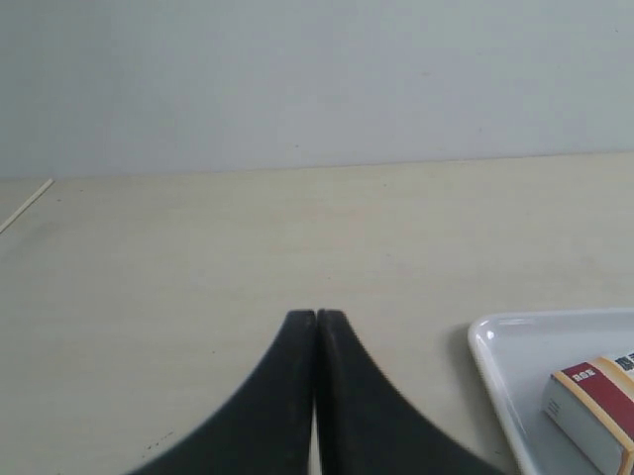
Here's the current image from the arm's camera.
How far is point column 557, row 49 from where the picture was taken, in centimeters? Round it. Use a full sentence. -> Point column 557, row 49 is at a depth of 64 centimeters.
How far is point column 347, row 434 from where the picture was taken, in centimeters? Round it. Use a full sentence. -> Point column 347, row 434 is at a depth of 7 centimeters.
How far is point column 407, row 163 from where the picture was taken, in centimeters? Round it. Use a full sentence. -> Point column 407, row 163 is at a depth of 71 centimeters.
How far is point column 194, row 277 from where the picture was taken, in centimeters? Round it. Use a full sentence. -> Point column 194, row 277 is at a depth of 48 centimeters.
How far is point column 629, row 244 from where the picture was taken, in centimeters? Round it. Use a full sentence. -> Point column 629, row 244 is at a depth of 50 centimeters.
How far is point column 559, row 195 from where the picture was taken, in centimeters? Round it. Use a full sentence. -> Point column 559, row 195 is at a depth of 60 centimeters.
